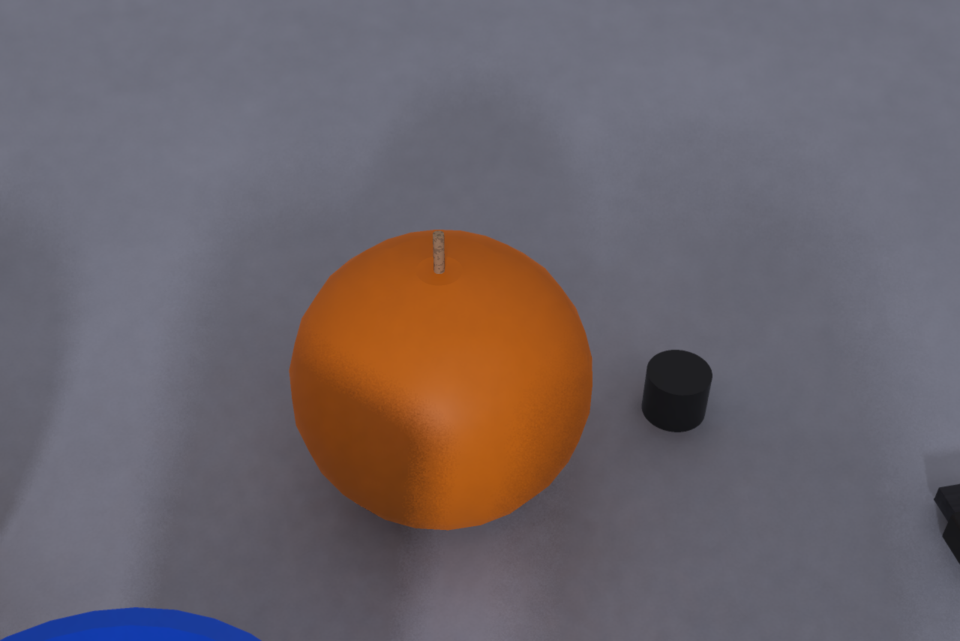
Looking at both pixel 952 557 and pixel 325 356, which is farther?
pixel 952 557

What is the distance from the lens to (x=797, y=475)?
11.72 inches

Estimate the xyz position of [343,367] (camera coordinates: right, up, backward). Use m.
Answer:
(-0.029, -0.010, -0.247)

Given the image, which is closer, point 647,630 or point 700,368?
point 647,630

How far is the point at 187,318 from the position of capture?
0.342m

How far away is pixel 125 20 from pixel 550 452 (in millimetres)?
322

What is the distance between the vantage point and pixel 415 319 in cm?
24.5

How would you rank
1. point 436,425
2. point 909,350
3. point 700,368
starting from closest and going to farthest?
point 436,425 → point 700,368 → point 909,350

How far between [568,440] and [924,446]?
0.356ft

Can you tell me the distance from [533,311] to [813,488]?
9.6 centimetres

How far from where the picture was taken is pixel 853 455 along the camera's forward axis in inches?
11.93

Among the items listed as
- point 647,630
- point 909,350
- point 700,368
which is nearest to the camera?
point 647,630

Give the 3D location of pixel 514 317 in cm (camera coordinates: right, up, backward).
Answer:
(0.7, 0.1, -24.9)

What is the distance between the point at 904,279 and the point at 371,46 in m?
0.231

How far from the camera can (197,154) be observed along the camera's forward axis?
40.8 centimetres

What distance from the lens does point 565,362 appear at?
0.834 ft

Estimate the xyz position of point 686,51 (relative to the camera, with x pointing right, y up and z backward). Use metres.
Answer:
(0.084, 0.110, -0.466)

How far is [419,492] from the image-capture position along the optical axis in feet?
0.819

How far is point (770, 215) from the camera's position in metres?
0.382

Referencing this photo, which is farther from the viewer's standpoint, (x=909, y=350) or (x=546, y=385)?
(x=909, y=350)

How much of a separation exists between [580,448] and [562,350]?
2.28 inches

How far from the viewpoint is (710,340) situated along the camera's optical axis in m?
0.336

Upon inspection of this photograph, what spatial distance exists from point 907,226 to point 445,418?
0.686 feet
